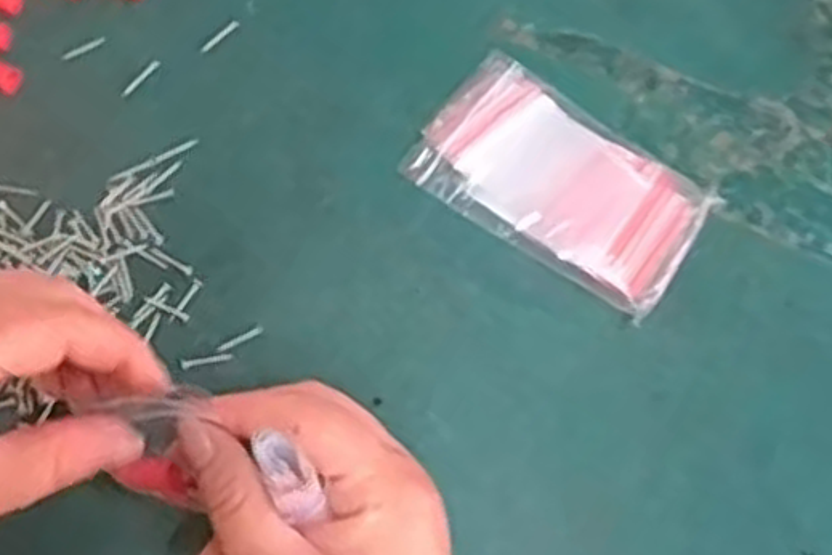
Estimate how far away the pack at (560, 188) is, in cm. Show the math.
Endpoints: (439, 111), (678, 271)
Real span ~ 12.2 cm
Span in pixels = sqrt((678 - 439)**2 + (271 - 111)**2) = 288 px
Focal length ~ 1070 px
Depth = focal length * real span / span in pixels = 1070 * 12.2 / 288 = 45.3 cm
